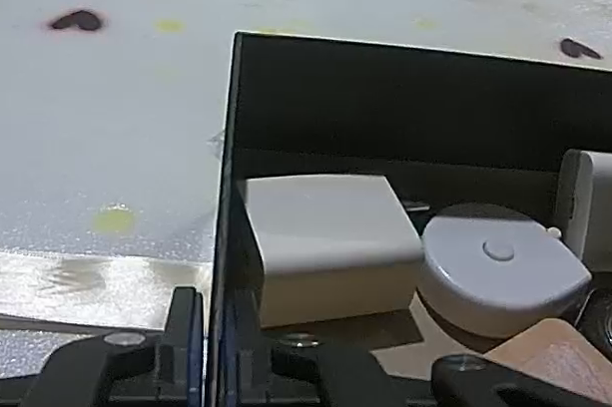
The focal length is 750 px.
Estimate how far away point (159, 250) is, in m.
0.245
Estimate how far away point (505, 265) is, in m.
0.221
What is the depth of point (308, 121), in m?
0.245
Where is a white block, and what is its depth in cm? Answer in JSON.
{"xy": [337, 240], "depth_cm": 21.1}
